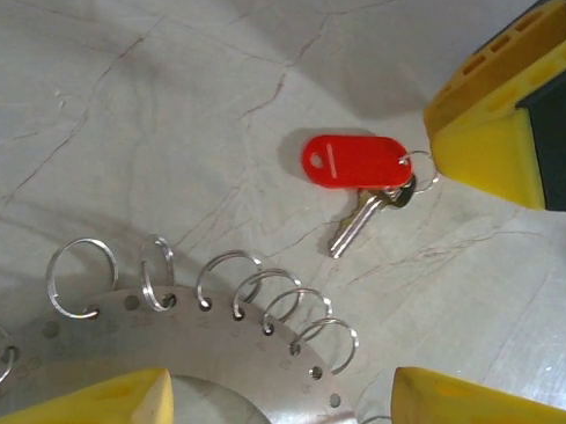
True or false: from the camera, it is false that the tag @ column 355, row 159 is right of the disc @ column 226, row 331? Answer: False.
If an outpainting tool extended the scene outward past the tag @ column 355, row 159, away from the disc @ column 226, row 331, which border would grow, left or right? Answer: Right.
